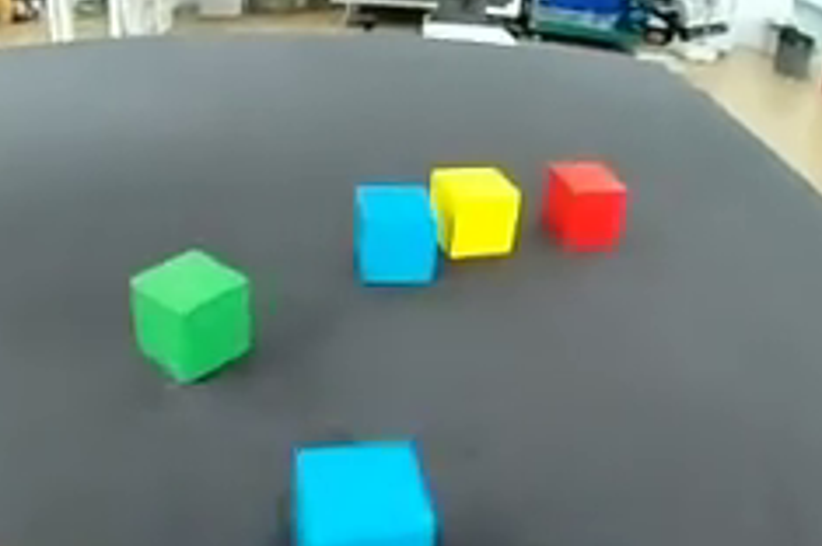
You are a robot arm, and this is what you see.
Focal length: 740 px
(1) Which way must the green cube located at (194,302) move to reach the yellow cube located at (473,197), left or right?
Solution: right
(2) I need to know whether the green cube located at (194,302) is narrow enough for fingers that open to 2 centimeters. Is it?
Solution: no
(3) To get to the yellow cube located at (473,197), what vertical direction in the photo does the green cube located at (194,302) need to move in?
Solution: up
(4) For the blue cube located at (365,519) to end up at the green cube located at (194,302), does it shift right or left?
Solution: left
